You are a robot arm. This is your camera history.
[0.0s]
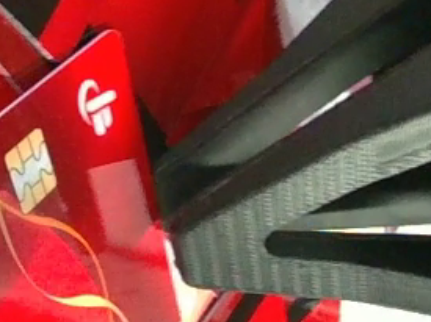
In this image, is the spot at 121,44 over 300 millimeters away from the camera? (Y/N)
N
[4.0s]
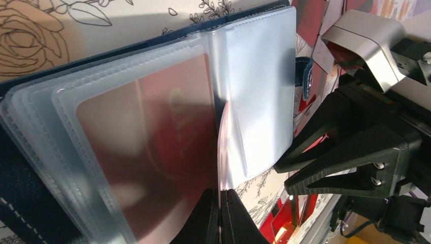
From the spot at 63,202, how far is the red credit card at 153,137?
Around 37 millimeters
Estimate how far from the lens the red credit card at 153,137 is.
Around 88 millimeters
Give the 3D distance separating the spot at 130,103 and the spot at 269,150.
Around 106 millimeters
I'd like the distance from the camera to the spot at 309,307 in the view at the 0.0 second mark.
Around 219 millimeters
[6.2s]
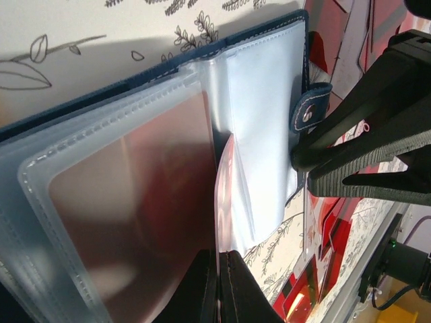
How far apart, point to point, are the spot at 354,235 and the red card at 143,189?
Around 337 millimeters
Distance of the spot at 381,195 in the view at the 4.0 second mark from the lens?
Around 166 millimeters
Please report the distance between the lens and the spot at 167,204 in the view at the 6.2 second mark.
Around 101 millimeters
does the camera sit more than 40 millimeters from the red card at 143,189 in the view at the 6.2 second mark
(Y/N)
Y
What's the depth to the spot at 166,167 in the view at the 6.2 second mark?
Around 96 millimeters
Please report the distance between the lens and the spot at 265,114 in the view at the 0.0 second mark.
Around 131 millimeters
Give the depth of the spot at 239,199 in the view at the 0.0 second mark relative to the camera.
Around 114 millimeters
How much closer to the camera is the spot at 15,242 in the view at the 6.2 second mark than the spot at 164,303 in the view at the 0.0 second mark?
74 millimeters
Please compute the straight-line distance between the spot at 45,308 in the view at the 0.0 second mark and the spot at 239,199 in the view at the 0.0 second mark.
Around 37 millimeters
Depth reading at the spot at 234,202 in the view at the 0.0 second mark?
Around 115 millimeters
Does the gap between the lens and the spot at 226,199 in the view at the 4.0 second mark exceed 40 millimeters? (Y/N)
Y
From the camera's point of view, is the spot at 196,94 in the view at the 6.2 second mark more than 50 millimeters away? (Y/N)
Y
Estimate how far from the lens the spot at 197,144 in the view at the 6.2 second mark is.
Around 104 millimeters
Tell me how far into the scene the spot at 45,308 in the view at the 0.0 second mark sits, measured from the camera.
Around 109 millimeters
